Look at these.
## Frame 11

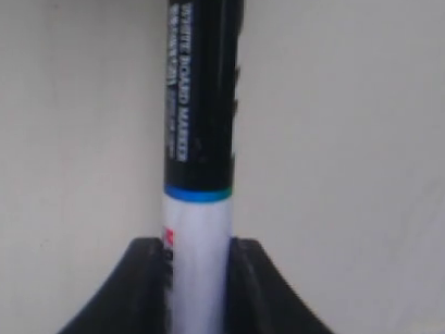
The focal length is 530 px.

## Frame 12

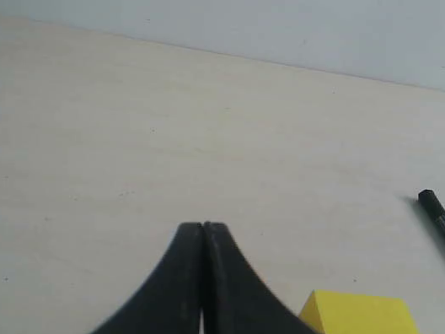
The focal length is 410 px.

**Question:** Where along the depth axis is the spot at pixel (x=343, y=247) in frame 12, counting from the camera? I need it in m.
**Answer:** 0.378

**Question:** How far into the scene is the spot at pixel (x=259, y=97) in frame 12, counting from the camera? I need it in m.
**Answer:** 0.567

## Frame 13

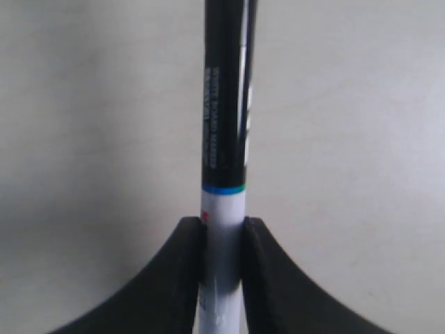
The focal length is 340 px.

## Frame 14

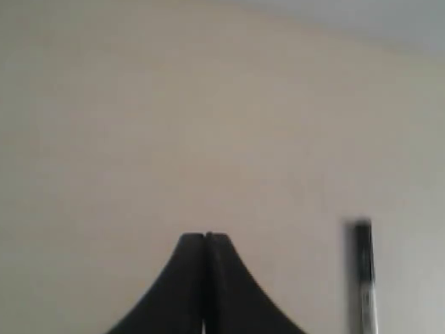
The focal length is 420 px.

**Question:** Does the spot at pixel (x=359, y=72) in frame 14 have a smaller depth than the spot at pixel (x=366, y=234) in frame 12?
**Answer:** no

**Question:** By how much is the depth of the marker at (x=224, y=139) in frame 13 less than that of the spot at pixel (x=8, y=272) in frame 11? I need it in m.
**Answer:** 0.074

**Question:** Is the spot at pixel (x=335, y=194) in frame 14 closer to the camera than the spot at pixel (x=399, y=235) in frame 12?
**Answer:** no

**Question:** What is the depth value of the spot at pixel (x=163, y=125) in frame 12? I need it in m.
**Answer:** 0.464

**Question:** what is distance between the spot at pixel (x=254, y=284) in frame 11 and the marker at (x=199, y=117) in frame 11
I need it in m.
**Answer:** 0.031

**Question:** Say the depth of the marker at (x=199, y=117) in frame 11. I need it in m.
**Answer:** 0.096

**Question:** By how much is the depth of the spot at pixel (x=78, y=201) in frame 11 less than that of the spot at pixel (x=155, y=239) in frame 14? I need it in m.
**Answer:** 0.252

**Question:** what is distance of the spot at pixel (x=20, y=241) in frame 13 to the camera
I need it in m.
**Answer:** 0.134

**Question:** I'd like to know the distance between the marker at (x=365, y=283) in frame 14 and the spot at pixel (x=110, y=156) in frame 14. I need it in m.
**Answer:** 0.299

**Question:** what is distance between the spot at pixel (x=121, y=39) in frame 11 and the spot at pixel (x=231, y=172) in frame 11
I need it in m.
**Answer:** 0.045

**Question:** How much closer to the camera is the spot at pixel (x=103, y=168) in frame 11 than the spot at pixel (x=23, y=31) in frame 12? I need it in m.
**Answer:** 0.422

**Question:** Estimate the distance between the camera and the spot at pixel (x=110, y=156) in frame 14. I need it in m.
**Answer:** 0.420

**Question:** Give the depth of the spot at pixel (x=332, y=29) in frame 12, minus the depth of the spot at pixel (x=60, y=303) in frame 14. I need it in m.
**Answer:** 0.271

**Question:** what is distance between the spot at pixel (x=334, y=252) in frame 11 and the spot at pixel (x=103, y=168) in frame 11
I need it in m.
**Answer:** 0.075

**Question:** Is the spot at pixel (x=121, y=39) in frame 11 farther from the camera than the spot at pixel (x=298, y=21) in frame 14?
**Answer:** no

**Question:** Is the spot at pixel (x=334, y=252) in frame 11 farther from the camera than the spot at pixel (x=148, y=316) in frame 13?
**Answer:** yes

